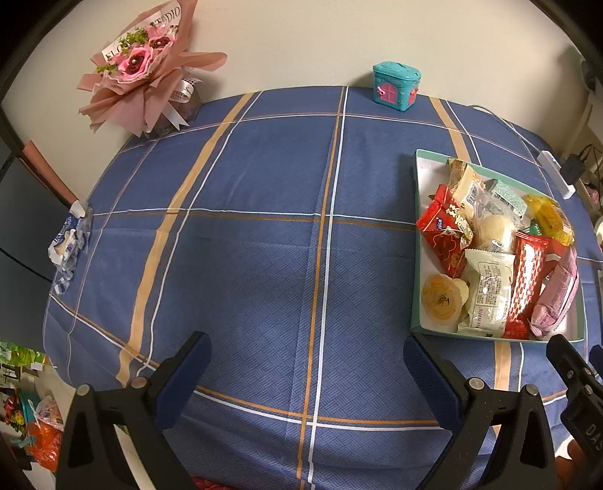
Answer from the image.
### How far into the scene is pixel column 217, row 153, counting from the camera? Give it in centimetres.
34.5 cm

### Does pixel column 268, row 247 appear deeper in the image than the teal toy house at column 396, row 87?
nope

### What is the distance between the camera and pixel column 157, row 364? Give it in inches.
8.3 in

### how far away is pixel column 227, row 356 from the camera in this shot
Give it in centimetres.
20.9 cm

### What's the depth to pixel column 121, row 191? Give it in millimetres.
362 mm

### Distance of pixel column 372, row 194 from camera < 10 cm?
nope

